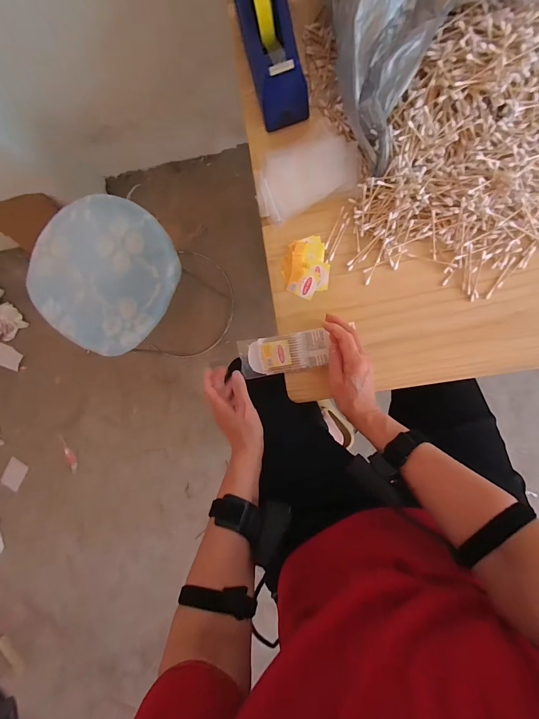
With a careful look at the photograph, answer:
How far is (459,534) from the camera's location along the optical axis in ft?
1.013

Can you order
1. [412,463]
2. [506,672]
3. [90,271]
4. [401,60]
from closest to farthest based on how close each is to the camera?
[506,672] → [412,463] → [401,60] → [90,271]

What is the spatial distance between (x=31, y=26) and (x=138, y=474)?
1157 millimetres

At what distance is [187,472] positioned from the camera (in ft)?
3.447

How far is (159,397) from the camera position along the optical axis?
1066 mm

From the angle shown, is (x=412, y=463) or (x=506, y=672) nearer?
(x=506, y=672)

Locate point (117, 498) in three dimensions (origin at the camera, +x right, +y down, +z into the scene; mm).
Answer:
(-513, 469, 1083)

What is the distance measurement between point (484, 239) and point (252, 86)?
0.422 m

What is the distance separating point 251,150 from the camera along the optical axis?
1.691 ft

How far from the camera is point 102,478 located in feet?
3.612

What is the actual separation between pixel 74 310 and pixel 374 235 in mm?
574

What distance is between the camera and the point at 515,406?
0.871m

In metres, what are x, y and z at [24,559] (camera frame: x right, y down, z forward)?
(-0.867, 0.707, 1.135)

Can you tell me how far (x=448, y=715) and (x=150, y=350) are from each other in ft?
3.347

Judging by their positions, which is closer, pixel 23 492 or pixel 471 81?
pixel 471 81

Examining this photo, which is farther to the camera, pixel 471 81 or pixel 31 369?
pixel 31 369

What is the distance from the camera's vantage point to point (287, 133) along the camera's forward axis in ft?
1.651

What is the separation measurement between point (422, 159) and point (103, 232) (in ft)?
1.886

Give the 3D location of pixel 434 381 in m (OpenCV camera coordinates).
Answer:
(0.250, 0.033, 0.486)

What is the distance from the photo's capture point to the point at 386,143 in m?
0.425

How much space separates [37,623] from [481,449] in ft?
5.191

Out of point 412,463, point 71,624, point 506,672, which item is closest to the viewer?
point 506,672

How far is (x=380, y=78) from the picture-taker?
1.352ft
